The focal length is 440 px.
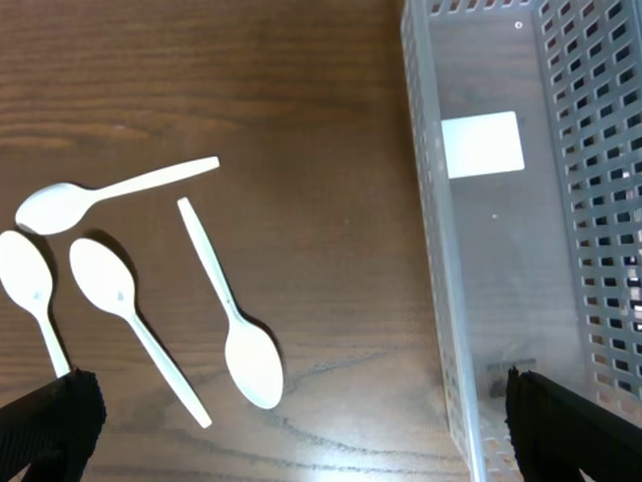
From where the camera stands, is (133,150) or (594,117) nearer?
(594,117)

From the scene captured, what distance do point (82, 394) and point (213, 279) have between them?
0.790 feet

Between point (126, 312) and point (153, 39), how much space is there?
21.7 centimetres

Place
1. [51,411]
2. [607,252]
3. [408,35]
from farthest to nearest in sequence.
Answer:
[408,35] > [607,252] > [51,411]

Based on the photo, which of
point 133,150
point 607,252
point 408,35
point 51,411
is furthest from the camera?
point 133,150

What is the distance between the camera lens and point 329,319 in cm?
32.6

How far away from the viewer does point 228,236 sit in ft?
1.08

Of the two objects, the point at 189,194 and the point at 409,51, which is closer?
the point at 409,51

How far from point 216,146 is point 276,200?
0.06 m

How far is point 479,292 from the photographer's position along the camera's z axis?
327 millimetres

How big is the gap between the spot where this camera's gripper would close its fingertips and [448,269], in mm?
167

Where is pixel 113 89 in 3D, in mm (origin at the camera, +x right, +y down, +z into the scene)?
(-167, -122, 338)

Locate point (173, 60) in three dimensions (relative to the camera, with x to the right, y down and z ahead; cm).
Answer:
(-11.8, -14.4, 34.0)

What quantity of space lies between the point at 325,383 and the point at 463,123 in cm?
22.1

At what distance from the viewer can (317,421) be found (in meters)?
0.32

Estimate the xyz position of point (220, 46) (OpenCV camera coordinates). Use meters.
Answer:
(-0.080, -0.155, 0.341)

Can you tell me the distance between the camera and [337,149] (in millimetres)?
335

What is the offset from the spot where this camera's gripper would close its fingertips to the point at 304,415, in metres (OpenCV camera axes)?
(-0.007, 0.095, 0.225)

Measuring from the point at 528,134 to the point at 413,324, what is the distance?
16.8 centimetres

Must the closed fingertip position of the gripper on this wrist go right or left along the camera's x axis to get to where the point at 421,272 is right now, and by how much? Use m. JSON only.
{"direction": "right", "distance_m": 0.081}

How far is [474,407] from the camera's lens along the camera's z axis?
236 mm

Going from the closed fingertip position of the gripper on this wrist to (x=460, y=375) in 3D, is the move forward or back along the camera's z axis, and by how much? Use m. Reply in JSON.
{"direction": "forward", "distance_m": 0.145}

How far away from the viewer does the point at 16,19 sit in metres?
0.34

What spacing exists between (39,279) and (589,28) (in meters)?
0.42

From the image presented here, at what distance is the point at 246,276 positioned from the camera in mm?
327

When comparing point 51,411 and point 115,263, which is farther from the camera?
point 115,263

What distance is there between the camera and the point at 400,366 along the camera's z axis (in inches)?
12.73
